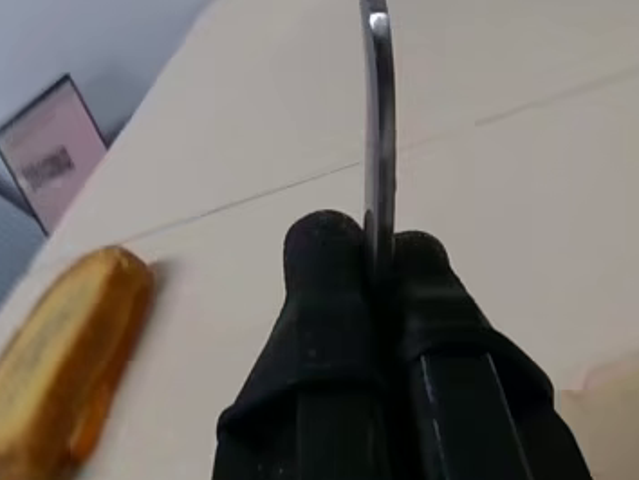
- Given 100 mm, is the surface at x=434, y=426 nearer the camera than that?
- yes
- Of the surface at x=286, y=349 and the surface at x=83, y=397, is the latter farther from the camera?
- yes
- I'm wondering how far the surface at x=145, y=475 is from the surface at x=434, y=426. I need it in mm.
- roughly 243 mm
- Guess how far the surface at x=293, y=323 is from the lens. I need it in mm.
- roughly 73 mm
- how far away is the surface at x=293, y=323 from the surface at x=428, y=341
I need it in mm.
- roughly 14 mm
- In terms of depth, which comes first from the camera: the surface at x=145, y=475 or the surface at x=250, y=242?
- the surface at x=145, y=475
- Would the surface at x=428, y=341 be more than 200 mm from the camera in this shot?
- no
